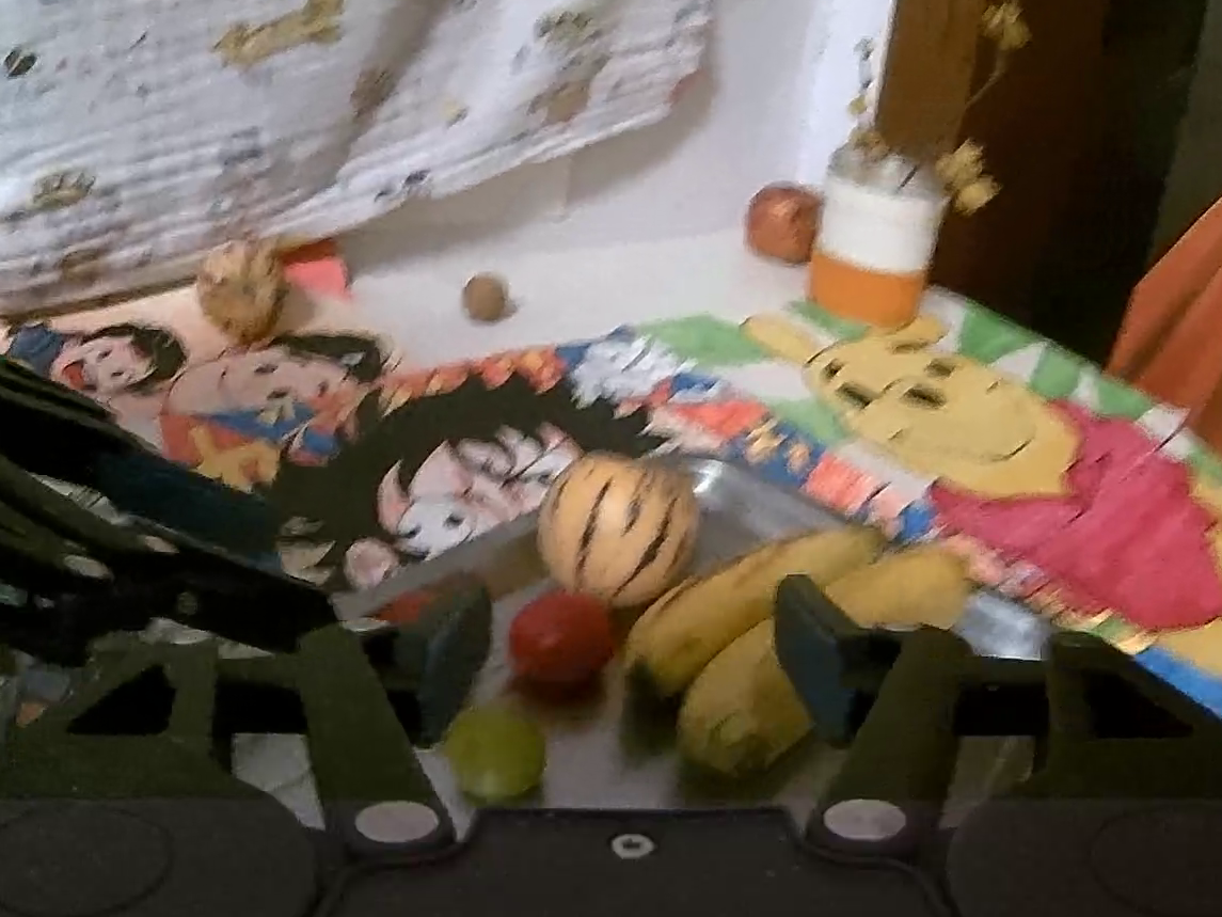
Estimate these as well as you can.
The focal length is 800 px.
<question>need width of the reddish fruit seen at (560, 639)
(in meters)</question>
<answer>It measures about 0.031 m.</answer>
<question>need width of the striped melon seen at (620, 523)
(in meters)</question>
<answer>It measures about 0.049 m.</answer>
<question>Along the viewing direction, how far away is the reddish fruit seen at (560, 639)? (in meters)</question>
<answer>0.226 m.</answer>
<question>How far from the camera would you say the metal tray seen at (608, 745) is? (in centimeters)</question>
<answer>Estimated at 21.3 cm.</answer>
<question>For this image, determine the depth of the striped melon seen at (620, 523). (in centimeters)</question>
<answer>Approximately 24.1 cm.</answer>
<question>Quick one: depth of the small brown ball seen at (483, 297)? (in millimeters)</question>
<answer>Its depth is about 443 mm.</answer>
